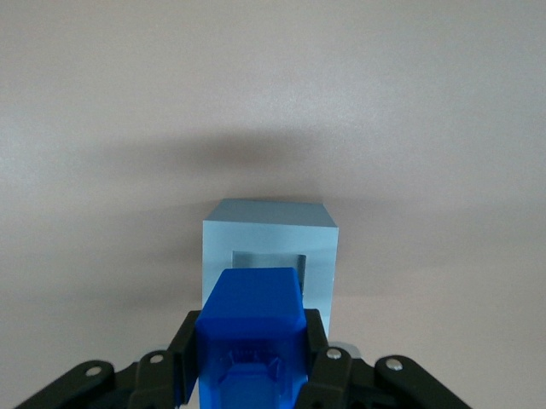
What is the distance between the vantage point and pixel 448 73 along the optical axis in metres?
0.277

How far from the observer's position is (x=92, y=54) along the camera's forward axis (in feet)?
0.901

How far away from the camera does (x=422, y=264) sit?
30.8cm

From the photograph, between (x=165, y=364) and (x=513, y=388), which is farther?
(x=513, y=388)

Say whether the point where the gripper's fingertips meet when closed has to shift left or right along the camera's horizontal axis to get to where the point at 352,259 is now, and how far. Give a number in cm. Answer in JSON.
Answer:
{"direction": "right", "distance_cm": 8.1}

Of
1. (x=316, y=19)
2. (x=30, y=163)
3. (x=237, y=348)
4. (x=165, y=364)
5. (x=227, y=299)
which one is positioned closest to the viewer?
(x=165, y=364)

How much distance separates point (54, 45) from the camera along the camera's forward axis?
27.3 cm

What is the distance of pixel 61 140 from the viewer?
288mm

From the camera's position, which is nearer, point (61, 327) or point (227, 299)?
point (227, 299)

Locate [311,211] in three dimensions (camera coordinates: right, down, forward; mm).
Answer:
(28, 5, 263)

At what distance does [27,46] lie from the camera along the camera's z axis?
274mm

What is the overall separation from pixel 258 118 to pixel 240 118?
0.051 feet

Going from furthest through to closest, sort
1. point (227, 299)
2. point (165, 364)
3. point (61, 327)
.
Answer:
point (61, 327)
point (227, 299)
point (165, 364)

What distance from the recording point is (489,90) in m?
0.279

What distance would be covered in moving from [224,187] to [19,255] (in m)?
0.207

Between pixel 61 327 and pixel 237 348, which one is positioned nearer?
pixel 237 348

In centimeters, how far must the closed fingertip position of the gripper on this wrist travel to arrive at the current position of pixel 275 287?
2.1

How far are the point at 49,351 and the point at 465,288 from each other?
41.4 cm

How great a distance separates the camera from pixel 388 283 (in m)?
0.311

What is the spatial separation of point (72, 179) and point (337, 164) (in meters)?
0.238

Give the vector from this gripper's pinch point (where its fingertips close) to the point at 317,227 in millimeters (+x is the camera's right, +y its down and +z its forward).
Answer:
(37, -38, 65)

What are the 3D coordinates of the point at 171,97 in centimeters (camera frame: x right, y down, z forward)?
(-9.0, -9.2, 28.1)

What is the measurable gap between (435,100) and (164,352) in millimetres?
281

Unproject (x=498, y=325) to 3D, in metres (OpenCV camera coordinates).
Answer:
(0.218, 0.119, 0.320)

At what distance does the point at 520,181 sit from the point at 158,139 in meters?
0.326

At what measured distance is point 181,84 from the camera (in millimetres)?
279

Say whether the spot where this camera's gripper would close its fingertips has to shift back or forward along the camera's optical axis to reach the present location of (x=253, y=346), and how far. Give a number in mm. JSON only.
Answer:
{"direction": "back", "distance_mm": 19}
